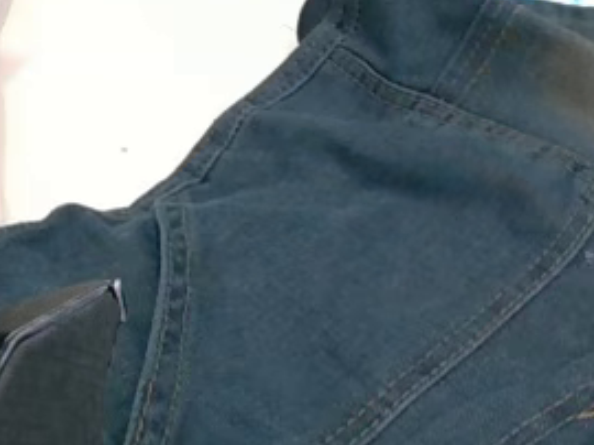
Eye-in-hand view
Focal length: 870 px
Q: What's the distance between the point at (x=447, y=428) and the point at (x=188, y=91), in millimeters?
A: Around 225 mm.
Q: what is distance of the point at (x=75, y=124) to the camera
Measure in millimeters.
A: It's roughly 391 mm from the lens.
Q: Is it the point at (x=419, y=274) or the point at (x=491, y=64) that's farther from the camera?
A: The farther one is the point at (x=491, y=64).
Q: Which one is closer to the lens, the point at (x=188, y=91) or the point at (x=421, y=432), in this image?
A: I'd say the point at (x=421, y=432).
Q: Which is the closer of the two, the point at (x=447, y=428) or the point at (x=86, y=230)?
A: The point at (x=447, y=428).
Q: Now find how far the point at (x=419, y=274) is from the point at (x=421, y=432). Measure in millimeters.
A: Around 66 mm, point to point.
